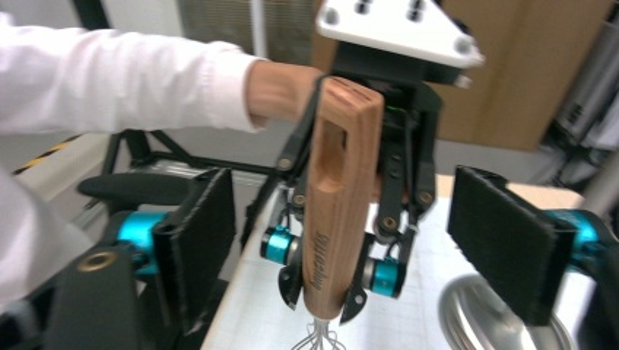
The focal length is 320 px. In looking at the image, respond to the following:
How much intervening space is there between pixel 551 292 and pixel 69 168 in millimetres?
2025

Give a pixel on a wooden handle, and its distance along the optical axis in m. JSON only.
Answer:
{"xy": [339, 212], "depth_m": 0.084}

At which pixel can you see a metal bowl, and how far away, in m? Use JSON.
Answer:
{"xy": [498, 323], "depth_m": 0.374}

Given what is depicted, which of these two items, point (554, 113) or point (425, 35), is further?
point (554, 113)

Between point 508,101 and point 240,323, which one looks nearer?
point 240,323

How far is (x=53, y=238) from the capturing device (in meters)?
0.436

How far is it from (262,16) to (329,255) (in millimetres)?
2209

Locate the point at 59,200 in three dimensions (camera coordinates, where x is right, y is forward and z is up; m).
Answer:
(-1.165, 1.462, -0.122)

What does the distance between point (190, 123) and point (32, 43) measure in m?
0.182

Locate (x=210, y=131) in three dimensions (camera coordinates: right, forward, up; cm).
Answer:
(-62.2, 199.8, 26.6)

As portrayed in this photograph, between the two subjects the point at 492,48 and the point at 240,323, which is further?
the point at 492,48

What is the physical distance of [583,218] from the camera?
75 mm

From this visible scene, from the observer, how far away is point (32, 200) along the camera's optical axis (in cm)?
41.7

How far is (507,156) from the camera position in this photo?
1888mm

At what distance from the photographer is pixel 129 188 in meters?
0.559

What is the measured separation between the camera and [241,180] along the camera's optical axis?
5.176 ft

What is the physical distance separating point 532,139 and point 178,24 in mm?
2693

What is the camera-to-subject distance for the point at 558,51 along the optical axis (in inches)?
64.63

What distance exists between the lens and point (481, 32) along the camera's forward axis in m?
1.638
